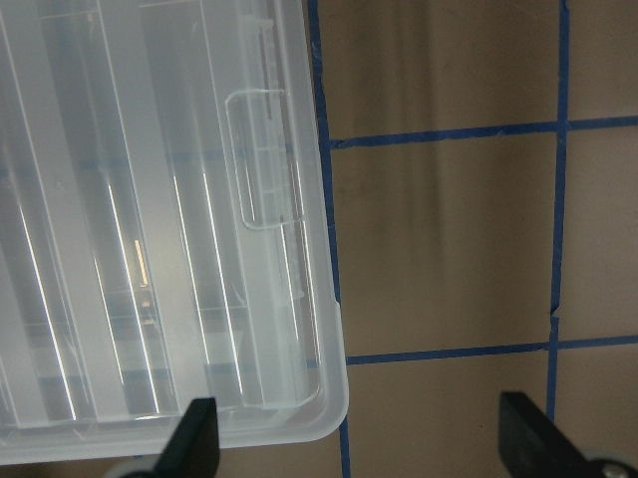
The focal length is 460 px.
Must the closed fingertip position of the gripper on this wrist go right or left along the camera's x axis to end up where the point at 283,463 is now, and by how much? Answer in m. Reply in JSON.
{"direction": "left", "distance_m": 0.056}

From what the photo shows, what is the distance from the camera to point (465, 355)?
517 mm

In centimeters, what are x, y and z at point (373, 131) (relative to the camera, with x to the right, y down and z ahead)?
(5.2, -10.6, 45.9)

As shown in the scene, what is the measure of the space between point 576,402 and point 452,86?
385 mm

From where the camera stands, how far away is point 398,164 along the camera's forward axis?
0.47 m

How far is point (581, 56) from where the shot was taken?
44.3 centimetres

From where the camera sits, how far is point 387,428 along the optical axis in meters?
0.54

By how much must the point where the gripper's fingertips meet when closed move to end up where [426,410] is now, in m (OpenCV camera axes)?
(0.109, 0.140, 0.372)

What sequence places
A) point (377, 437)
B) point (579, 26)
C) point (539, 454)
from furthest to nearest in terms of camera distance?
point (377, 437) → point (579, 26) → point (539, 454)

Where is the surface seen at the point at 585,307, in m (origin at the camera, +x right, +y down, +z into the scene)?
(0.288, 0.074, 0.503)

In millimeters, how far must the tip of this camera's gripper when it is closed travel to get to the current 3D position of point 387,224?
334

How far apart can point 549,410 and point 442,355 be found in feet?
0.48

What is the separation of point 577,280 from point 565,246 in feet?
0.14

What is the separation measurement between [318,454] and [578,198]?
405 mm

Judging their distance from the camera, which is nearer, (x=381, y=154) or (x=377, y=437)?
(x=381, y=154)

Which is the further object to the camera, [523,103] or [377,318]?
[377,318]

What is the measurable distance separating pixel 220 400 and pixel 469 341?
27.1 cm

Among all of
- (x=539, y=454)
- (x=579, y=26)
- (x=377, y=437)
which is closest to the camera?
(x=539, y=454)

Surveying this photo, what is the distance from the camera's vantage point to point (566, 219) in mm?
480

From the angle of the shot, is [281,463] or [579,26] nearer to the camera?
[579,26]

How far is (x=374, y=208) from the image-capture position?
1.564ft

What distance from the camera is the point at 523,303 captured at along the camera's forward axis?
502mm

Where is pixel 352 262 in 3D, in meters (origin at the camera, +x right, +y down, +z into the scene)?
(0.033, 0.025, 0.490)

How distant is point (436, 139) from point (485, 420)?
0.33 m

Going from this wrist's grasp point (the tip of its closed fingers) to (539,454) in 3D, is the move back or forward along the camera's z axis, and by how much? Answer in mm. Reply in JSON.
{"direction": "back", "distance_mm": 42}

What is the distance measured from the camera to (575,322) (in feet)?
1.66

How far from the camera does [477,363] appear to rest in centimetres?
51.9
